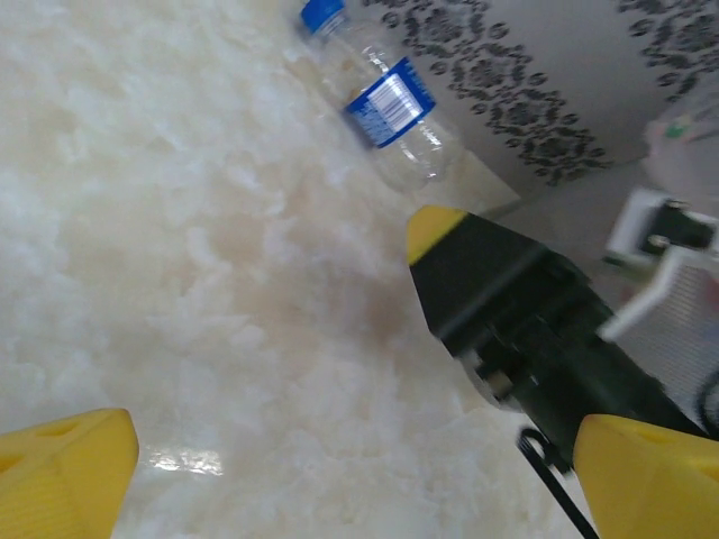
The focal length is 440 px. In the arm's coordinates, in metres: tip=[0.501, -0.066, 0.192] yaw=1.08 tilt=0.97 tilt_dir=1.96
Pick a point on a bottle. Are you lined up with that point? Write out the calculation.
Bottle: at (373, 81)
Spot straight below the gripper: (117, 400)
Error right in the picture ≈ 0.129 m
Error up in the picture ≈ 0.220 m
Picture right, in the arm's axes = (cos(yaw), sin(yaw)) = (cos(1.08), sin(1.08)) = (0.471, 0.882)
Picture up, in the arm's axes = (-sin(yaw), cos(yaw)) = (-0.882, 0.471)
Move = error right × picture right + error up × picture up = 0.129 × (0.471, 0.882) + 0.220 × (-0.882, 0.471) = (-0.133, 0.217) m
New position = tip + move = (0.501, -0.066) + (-0.133, 0.217) = (0.368, 0.151) m
Distance to move = √((-0.133)² + 0.217²) = 0.255 m
Lined up (within 0.02 m)? 0.255 ≥ 0.02, so no
